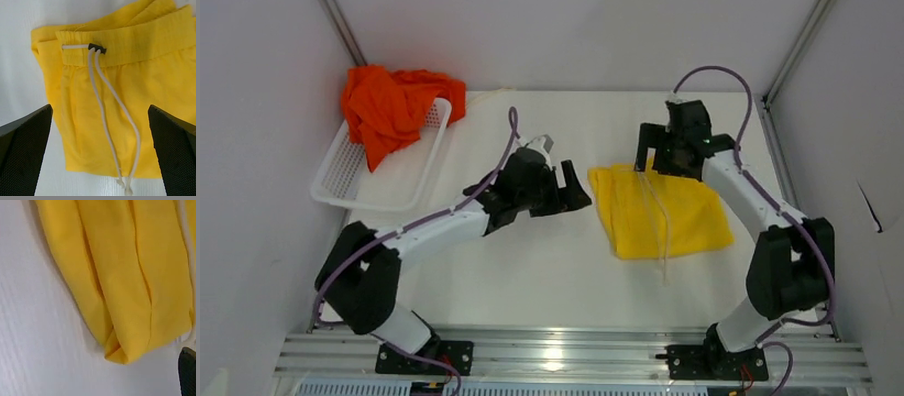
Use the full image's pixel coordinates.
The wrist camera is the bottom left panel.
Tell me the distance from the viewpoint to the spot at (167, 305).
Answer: Around 305 millimeters
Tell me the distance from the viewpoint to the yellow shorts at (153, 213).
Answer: Around 278 millimeters
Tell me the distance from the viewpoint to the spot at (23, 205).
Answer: Around 253 millimeters
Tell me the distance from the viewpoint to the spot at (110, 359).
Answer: Around 295 millimeters
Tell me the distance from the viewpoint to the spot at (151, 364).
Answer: Around 358 millimeters
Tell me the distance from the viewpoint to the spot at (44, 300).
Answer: Around 270 millimeters
